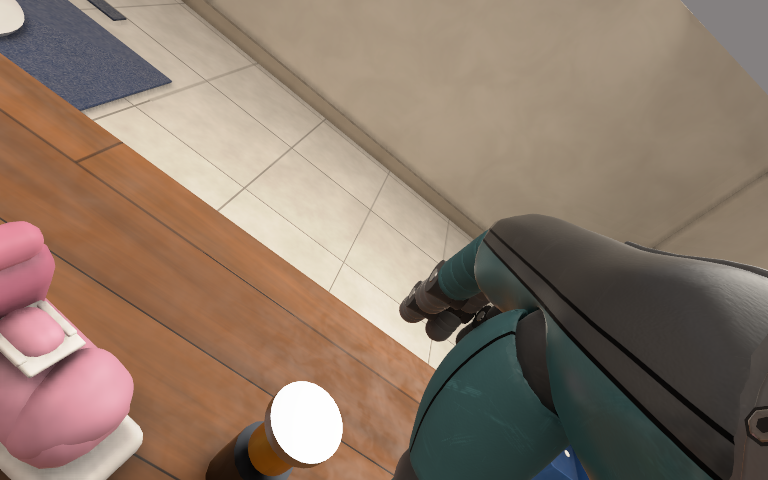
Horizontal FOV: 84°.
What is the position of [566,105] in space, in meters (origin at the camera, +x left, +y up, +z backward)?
(-1.192, 0.878, -2.780)

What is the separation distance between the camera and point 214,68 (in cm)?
258.6

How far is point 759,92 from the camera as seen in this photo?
253.6 cm

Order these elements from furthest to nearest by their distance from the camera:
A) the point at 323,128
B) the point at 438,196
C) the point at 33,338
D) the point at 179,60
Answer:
1. the point at 438,196
2. the point at 323,128
3. the point at 179,60
4. the point at 33,338

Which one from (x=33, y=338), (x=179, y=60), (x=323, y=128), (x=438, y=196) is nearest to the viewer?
(x=33, y=338)

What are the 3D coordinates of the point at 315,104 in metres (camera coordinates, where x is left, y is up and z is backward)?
(0.494, 0.976, -3.067)

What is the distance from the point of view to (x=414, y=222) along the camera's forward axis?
115.07 inches

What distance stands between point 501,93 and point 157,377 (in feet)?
9.147

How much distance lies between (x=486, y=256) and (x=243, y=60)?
318.0cm

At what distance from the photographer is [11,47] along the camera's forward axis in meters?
1.690

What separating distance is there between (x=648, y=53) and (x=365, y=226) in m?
1.984

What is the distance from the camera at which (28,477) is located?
35.6cm

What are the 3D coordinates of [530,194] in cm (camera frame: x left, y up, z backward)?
(-107.8, 33.5, -313.2)

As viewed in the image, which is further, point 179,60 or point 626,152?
point 626,152

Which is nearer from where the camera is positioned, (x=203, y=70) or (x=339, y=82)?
(x=203, y=70)

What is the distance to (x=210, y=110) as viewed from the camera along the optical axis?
228.1 centimetres

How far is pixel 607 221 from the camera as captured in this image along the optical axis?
10.239ft

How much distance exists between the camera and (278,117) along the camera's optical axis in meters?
2.687

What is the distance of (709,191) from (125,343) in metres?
3.480

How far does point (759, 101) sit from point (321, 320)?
3150 mm

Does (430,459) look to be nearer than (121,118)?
Yes

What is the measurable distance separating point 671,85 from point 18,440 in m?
3.252

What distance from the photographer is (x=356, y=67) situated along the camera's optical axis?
2.920m
